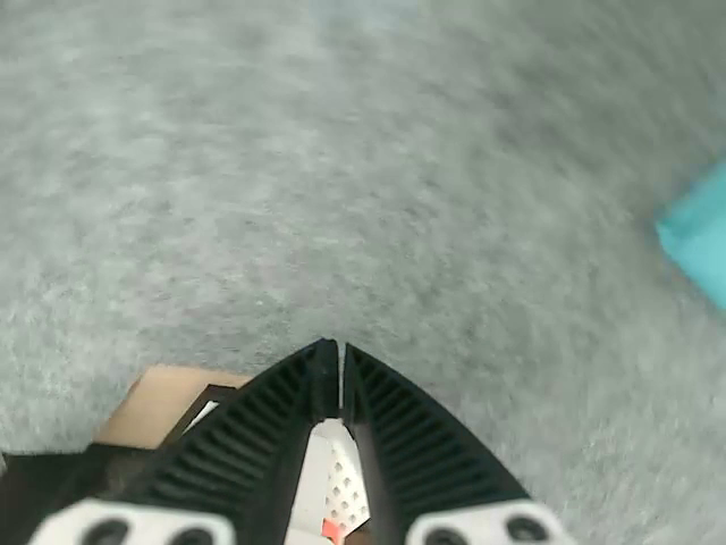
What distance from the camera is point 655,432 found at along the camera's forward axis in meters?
0.24

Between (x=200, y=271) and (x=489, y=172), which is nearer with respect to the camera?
(x=489, y=172)

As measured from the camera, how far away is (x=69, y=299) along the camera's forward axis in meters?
0.22

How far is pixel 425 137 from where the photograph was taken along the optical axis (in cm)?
18.2

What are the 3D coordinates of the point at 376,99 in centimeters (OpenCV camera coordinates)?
(0.1, -6.0, 17.7)

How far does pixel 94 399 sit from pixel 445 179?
0.19 metres

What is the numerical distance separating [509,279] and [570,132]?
6.0cm

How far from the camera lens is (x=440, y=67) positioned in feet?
0.56

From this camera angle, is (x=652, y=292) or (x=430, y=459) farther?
(x=652, y=292)

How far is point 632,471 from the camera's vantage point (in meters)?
0.25

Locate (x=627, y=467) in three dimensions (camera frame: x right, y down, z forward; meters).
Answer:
(0.123, 0.094, 0.249)

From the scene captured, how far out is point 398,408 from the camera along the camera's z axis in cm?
10.7

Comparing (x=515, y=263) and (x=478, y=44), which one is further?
(x=515, y=263)

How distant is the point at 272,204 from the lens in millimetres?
197

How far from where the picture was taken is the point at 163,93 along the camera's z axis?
0.591ft

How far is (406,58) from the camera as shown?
0.559 ft

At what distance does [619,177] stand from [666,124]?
0.073 ft

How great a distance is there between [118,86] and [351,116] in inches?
3.23

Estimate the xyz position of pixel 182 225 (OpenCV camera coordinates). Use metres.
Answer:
(-0.076, -0.019, 0.204)

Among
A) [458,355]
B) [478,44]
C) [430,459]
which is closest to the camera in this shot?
[430,459]

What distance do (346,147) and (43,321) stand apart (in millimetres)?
159

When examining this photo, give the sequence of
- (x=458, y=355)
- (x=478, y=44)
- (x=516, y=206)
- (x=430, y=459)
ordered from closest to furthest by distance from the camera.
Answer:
(x=430, y=459), (x=478, y=44), (x=516, y=206), (x=458, y=355)
